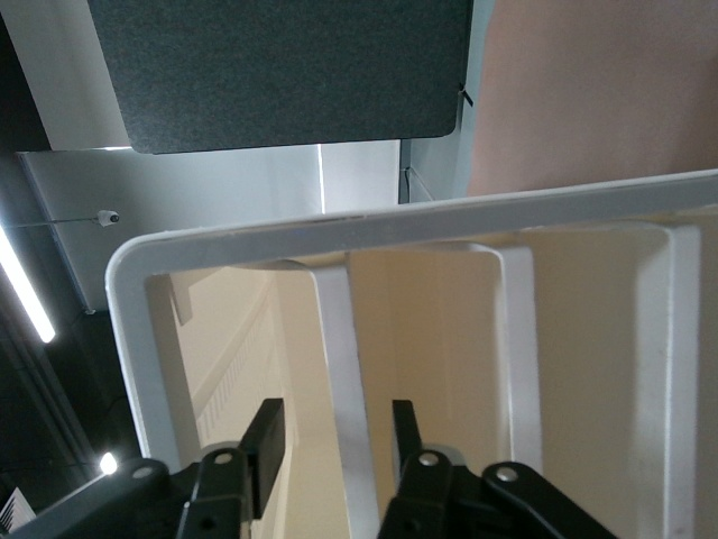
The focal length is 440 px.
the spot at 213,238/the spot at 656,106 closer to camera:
the spot at 213,238
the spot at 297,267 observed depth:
6 in
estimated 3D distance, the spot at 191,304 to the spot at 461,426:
5 in
